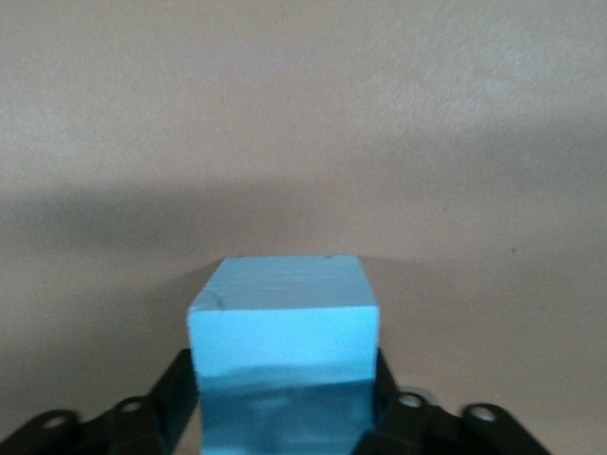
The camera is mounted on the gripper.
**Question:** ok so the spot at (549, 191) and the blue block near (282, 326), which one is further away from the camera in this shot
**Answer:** the spot at (549, 191)

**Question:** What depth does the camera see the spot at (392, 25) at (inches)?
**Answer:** around 6.1in

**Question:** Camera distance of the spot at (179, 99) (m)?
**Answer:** around 0.162m

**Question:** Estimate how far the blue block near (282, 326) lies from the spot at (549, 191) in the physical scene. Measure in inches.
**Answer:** around 5.5in

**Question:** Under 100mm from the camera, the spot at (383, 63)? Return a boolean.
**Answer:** false

